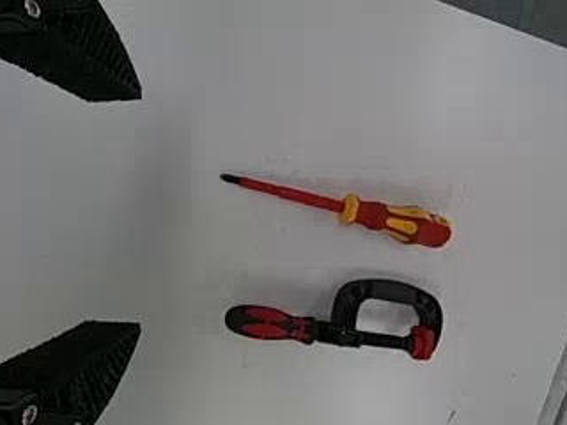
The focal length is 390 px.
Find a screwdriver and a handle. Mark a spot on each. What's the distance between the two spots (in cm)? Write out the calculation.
Screwdriver: pixel (415, 225), depth ≈ 31.4 cm
Handle: pixel (259, 323), depth ≈ 29.3 cm
Gap in the image plane ≈ 14.6 cm
Depth gap = 31.4 − 29.3 = 2.1 cm
Straight-line distance = √(gap in the image plane² + depth gap²) = √(14.6² + 2.1²) = 14.8 cm
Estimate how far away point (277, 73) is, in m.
0.284
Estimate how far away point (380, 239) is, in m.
0.344
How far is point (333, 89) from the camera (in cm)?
29.9
